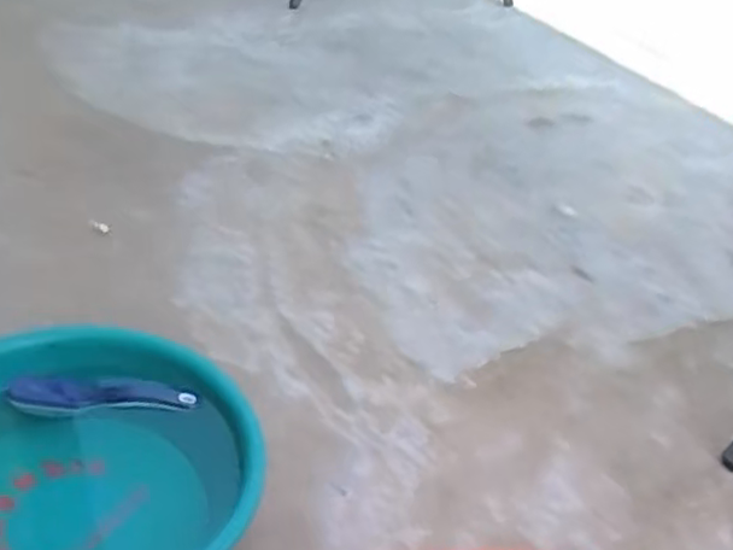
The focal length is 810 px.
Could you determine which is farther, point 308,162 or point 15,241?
point 308,162

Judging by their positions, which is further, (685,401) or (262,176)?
(262,176)

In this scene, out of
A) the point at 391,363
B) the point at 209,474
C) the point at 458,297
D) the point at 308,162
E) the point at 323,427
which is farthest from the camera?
the point at 308,162

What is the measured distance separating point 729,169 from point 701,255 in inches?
14.30

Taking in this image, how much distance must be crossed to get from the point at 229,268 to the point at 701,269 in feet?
2.52

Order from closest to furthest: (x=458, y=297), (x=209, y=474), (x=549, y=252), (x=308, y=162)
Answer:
1. (x=209, y=474)
2. (x=458, y=297)
3. (x=549, y=252)
4. (x=308, y=162)

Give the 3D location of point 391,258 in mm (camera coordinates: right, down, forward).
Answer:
(38, -26, 1268)

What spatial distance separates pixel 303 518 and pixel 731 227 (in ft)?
3.73

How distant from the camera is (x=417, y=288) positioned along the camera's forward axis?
1220 millimetres

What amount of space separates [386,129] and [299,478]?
876mm

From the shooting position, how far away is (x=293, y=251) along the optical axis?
125.3 centimetres

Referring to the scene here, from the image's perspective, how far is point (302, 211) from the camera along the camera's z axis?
134.9 cm

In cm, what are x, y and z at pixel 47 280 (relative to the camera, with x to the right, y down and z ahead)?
(-47.8, 0.8, 119.2)

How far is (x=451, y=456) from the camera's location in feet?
3.17

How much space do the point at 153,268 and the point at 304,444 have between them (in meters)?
0.45

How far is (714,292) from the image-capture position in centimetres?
131.5

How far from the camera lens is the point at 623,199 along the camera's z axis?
156.2 centimetres

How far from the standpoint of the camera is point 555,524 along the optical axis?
891 millimetres

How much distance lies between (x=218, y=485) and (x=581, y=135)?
4.240ft

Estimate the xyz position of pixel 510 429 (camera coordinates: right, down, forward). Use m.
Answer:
(0.177, 0.191, 1.004)

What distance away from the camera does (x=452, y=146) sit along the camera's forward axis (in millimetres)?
1628

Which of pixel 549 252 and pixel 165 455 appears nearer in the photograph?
pixel 165 455

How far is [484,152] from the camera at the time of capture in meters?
1.64
